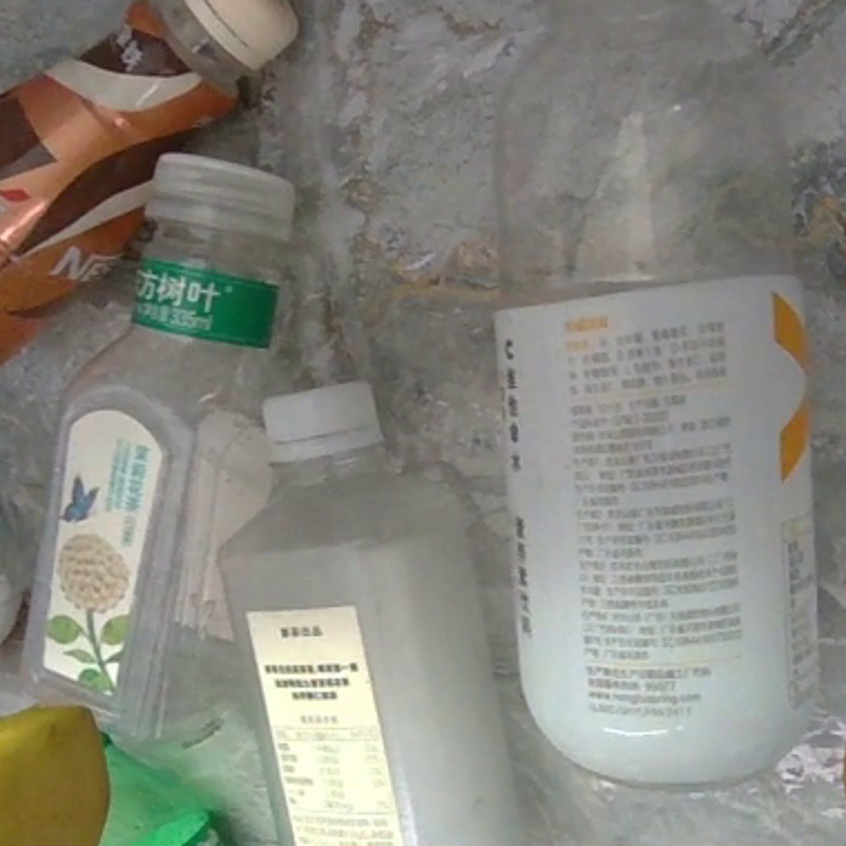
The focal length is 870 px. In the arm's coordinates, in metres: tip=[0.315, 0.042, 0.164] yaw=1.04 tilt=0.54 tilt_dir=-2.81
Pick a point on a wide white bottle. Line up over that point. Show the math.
Wide white bottle: pixel (655, 481)
Going straight down, the gripper lands at: (652, 556)
Gap right in the image ≈ 0.000 m
Gap up in the image ≈ 0.014 m
Image right, in the arm's axes = (cos(yaw), sin(yaw)) = (cos(1.04), sin(1.04)) = (0.506, 0.862)
Image up, in the arm's axes = (-sin(yaw), cos(yaw)) = (-0.862, 0.506)
Move = gap right × image right + gap up × image up = 0.000 × (0.506, 0.862) + 0.014 × (-0.862, 0.506) = (-0.012, 0.007) m
Target = tip + move = (0.315, 0.042) + (-0.012, 0.007) = (0.303, 0.049) m
Distance to move = √((-0.012)² + 0.007²) = 0.014 m
Lined up already (within 0.02 m)? 0.014 < 0.02, so yes
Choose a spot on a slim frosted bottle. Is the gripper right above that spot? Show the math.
Slim frosted bottle: pixel (364, 681)
Going straight down, the gripper lands at: (652, 556)
Gap right in the image ≈ -0.072 m
Gap up in the image ≈ -0.041 m
Image right, in the arm's axes = (cos(yaw), sin(yaw)) = (cos(1.04), sin(1.04)) = (0.506, 0.862)
Image up, in the arm's axes = (-sin(yaw), cos(yaw)) = (-0.862, 0.506)
Move = gap right × image right + gap up × image up = -0.072 × (0.506, 0.862) + (-0.041) × (-0.862, 0.506) = (-0.001, -0.083) m
Target = tip + move = (0.315, 0.042) + (-0.001, -0.083) = (0.314, -0.041) m
Distance to move = √((-0.001)² + (-0.083)²) = 0.083 m
Lined up (within 0.02 m)? 0.083 ≥ 0.02, so no
